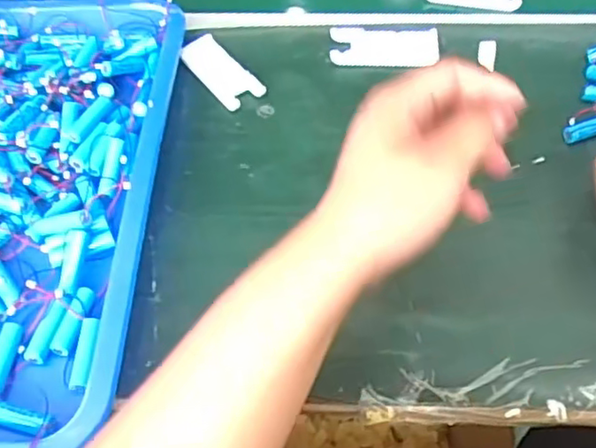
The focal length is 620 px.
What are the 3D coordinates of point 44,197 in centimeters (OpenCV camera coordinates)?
(-20.4, -2.1, 50.4)

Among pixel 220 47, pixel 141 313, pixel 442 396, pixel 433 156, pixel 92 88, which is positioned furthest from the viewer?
pixel 220 47

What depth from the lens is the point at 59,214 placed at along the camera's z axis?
1.636 feet

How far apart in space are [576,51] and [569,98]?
4.9cm

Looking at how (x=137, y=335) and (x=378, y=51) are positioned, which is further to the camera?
(x=378, y=51)

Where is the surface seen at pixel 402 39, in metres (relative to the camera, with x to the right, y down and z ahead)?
(0.103, -0.182, 0.616)

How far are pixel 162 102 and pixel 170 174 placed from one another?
6.2 cm

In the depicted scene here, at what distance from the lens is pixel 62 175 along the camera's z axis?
51.3 centimetres

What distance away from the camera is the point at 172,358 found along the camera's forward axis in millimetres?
318

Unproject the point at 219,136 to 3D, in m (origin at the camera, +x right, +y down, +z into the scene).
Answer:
(-0.071, -0.079, 0.564)

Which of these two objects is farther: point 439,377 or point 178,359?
point 439,377

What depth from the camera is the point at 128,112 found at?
21.25 inches

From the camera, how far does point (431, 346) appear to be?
0.438m

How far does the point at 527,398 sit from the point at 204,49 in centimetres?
43.4

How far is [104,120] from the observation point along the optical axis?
528mm

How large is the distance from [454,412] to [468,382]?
0.024m

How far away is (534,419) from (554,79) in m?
0.348

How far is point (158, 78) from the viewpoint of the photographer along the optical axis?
55.2 centimetres

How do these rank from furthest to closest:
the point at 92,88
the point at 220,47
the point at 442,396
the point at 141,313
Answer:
the point at 220,47, the point at 92,88, the point at 141,313, the point at 442,396

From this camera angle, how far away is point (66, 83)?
1.848ft

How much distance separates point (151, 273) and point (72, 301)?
6.1 cm

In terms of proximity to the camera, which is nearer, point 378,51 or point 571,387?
point 571,387

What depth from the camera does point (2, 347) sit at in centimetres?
42.2
